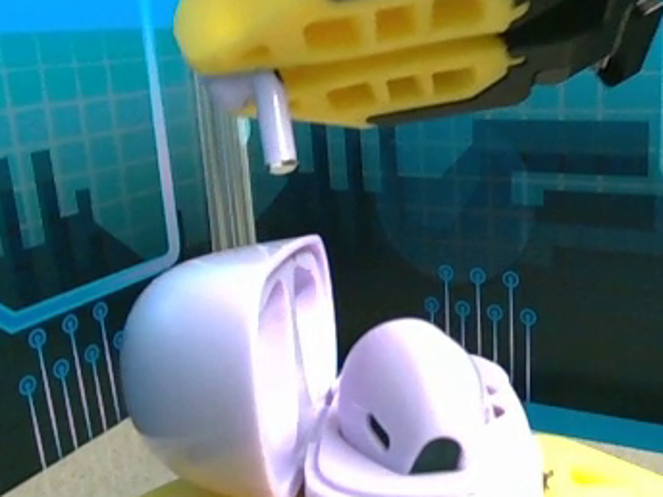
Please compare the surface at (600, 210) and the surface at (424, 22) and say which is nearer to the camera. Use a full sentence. Looking at the surface at (600, 210) and the surface at (424, 22), what sits nearer the lens is the surface at (424, 22).
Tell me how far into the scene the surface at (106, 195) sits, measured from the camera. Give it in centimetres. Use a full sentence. By my estimate, the surface at (106, 195) is 78.9 centimetres from the camera.
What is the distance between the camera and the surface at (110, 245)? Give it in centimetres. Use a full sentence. The distance from the camera to the surface at (110, 245) is 80.0 centimetres.
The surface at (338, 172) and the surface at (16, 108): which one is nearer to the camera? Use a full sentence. Of the two, the surface at (338, 172) and the surface at (16, 108), the one nearest the camera is the surface at (16, 108).
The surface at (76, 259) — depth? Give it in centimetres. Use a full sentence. The camera sees the surface at (76, 259) at a depth of 76.6 centimetres.
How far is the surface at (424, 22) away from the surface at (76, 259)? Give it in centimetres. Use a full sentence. From the surface at (424, 22) to the surface at (76, 259) it is 68.4 centimetres.
